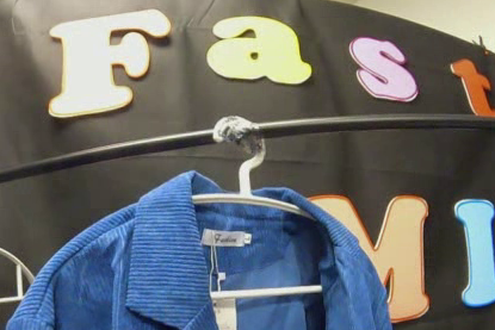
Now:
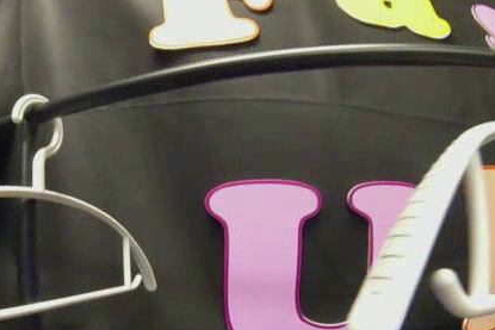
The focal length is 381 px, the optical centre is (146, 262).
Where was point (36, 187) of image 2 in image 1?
out of view
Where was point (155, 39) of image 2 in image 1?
[53, 109]
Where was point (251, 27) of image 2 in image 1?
[127, 94]
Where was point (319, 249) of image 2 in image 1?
hidden
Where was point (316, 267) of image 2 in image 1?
hidden
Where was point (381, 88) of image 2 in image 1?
hidden
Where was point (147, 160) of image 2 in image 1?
[41, 205]
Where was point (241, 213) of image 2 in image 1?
hidden
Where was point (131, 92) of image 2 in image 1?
[2, 179]
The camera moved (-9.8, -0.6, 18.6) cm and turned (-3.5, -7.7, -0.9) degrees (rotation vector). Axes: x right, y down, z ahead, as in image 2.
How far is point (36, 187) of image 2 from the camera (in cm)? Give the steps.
In image 1: out of view, so can't triangulate
Depth by eye ≈ 26.2 cm
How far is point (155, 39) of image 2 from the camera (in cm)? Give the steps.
In image 1: (53, 109)
Lens distortion: too large to triangulate
Depth by eye ≈ 47.8 cm
